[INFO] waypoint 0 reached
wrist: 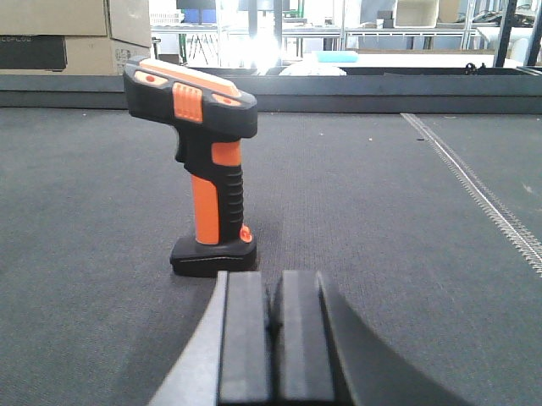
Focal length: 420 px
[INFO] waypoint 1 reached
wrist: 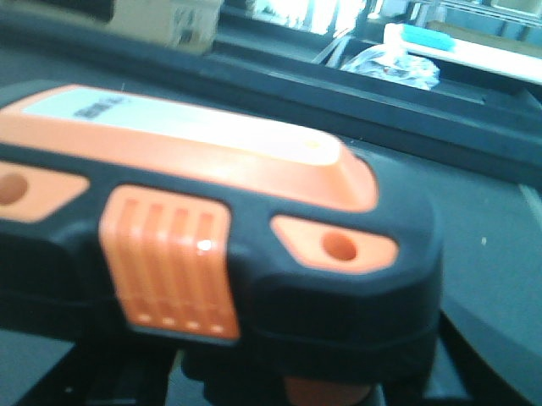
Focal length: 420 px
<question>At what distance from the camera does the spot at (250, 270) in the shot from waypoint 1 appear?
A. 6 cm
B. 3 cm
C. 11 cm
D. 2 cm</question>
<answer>A</answer>
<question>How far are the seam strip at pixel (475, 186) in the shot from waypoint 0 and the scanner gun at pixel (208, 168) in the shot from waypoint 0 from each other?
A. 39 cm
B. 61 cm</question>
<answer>A</answer>
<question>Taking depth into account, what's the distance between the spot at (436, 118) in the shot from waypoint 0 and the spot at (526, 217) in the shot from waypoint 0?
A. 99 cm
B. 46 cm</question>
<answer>B</answer>
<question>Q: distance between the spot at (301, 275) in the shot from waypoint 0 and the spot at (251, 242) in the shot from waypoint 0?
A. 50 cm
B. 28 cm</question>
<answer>B</answer>
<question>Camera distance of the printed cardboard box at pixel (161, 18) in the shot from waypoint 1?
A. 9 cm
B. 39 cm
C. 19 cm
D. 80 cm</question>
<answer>D</answer>
